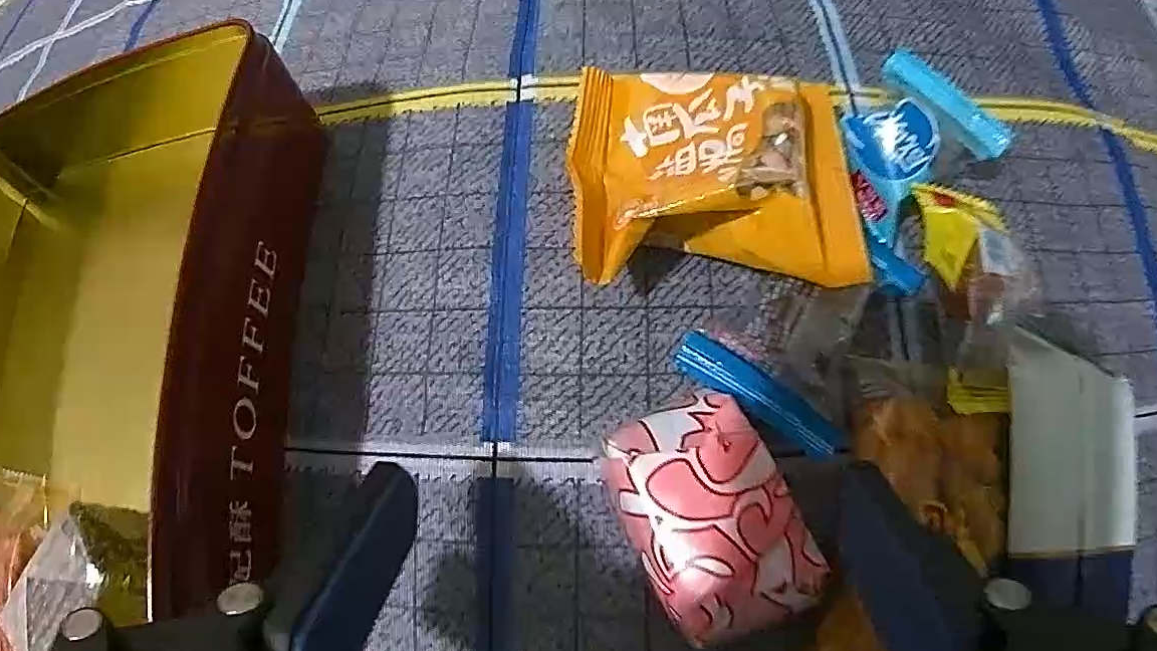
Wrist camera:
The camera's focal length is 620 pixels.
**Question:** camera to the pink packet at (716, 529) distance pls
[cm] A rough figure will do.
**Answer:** 11 cm

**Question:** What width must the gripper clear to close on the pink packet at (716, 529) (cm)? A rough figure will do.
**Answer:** 3 cm

